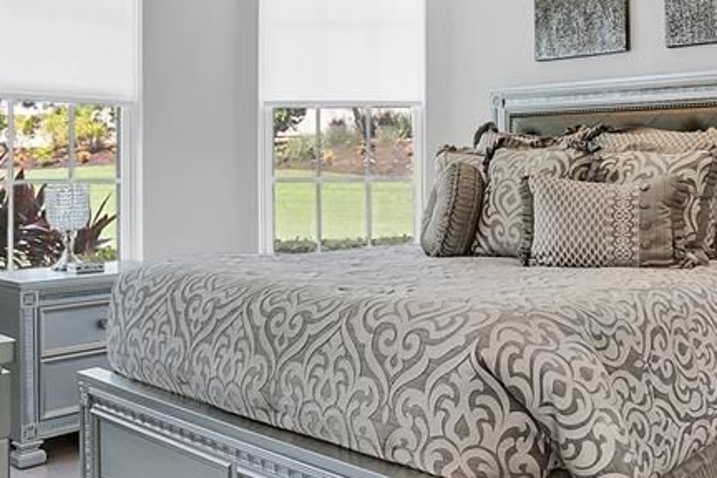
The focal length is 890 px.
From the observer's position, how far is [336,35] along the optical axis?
15.7ft

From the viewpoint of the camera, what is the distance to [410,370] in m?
1.91

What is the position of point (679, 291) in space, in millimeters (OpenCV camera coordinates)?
(860, 140, 2308)

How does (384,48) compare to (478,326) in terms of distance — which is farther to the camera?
(384,48)

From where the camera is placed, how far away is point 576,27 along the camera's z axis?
161 inches

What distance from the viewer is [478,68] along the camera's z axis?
459 cm

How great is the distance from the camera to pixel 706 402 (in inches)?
85.9

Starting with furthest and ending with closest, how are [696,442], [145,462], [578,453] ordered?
[145,462], [696,442], [578,453]

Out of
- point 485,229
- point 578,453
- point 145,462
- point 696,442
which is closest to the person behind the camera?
point 578,453

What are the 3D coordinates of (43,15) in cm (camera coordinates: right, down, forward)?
(-140, -101, 410)

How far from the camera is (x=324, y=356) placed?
2.10 meters

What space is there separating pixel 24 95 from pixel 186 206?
3.13 feet

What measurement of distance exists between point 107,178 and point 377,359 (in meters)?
2.80

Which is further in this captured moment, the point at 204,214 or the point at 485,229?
the point at 204,214

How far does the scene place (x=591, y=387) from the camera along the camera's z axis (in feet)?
5.85

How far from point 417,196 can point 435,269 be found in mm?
2069

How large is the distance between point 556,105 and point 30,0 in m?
2.44

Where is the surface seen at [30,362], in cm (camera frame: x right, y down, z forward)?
(-124, 46, 363)

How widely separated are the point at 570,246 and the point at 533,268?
139 millimetres

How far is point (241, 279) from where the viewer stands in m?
2.47

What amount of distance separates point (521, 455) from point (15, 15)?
3215mm

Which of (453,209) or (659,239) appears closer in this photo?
(659,239)

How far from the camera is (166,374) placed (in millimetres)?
2581
